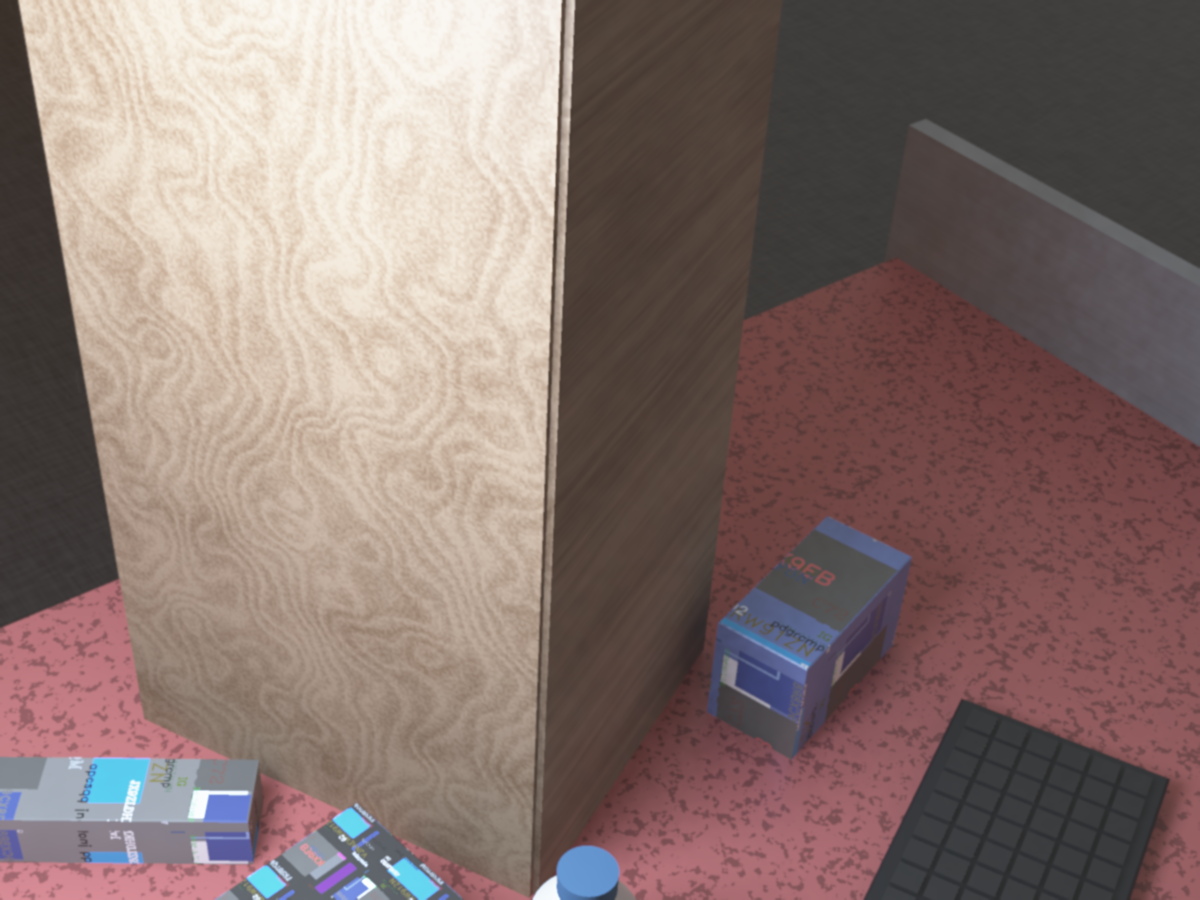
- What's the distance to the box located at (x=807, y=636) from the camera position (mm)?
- approximately 994 millimeters
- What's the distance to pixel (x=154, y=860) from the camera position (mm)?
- approximately 937 millimeters
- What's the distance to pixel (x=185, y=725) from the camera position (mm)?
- approximately 1004 millimeters
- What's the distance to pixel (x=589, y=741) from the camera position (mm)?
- approximately 928 millimeters
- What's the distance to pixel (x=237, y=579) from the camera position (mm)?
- approximately 899 millimeters
